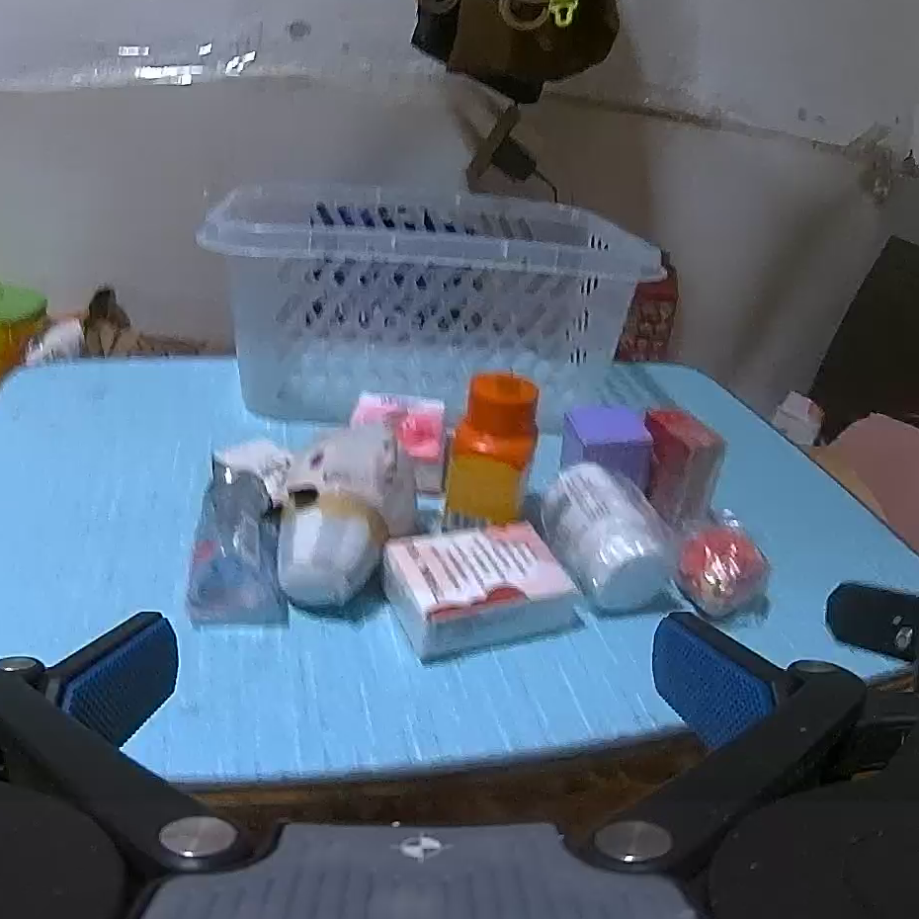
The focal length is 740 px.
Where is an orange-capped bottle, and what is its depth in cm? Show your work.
Location: (493, 443)
Endpoints: (453, 444), (530, 463)
Size in the image = sqrt((530 - 453)**2 + (463 - 444)**2) = 79 px
True size ~ 3.6 cm
Distance = focal length * true size / size in the image = 740 * 3.6 / 79 = 33.7 cm
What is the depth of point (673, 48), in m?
1.052
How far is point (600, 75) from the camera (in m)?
1.067
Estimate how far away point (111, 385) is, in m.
0.490
